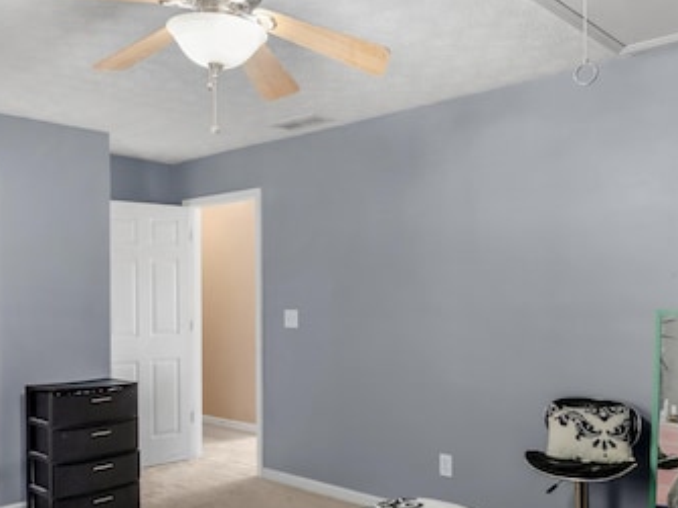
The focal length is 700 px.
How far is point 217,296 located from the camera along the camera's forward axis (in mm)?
7135

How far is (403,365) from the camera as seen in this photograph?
426cm

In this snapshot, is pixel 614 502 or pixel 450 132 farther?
pixel 450 132

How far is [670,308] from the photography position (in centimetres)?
340

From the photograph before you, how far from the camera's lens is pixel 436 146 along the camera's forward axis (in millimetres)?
4217

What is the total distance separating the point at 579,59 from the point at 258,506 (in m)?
3.04

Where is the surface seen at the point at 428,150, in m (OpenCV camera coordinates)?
(0.50, -0.59, 4.25)

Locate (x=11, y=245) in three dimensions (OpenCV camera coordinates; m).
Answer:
(-1.97, -0.05, 4.01)

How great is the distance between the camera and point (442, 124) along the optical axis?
420 cm

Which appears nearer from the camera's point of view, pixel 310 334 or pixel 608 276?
pixel 608 276

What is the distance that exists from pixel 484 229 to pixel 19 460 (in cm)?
304

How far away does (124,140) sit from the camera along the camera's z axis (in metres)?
4.84

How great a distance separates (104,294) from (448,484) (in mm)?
2463

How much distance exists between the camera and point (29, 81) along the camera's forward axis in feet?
11.3

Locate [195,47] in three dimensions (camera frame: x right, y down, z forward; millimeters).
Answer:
(-439, -617, 2136)

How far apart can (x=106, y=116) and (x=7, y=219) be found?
0.86 m

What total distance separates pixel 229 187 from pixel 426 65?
7.19 ft

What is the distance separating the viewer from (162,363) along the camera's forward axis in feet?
17.7

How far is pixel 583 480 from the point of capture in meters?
3.09

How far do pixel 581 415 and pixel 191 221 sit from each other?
3.35 metres

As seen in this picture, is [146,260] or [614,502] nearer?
[614,502]

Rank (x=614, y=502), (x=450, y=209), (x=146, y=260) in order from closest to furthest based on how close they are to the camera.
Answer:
(x=614, y=502) → (x=450, y=209) → (x=146, y=260)

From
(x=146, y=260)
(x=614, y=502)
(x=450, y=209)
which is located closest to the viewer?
(x=614, y=502)
